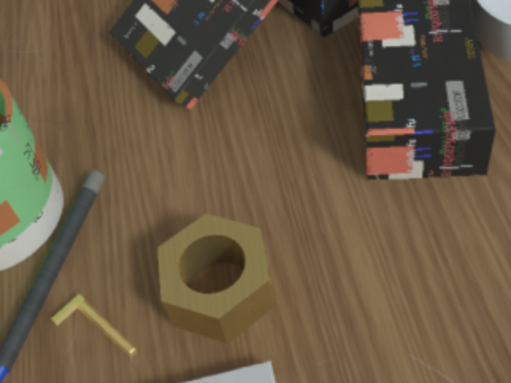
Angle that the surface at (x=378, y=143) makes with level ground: 90°
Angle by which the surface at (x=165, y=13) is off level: 30°
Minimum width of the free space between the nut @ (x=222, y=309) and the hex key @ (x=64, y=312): 1.5 cm
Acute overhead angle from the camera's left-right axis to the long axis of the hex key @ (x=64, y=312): 43°
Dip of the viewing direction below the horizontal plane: 53°
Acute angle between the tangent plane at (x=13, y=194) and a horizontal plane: 90°
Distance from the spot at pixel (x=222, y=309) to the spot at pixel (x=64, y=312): 6.7 cm
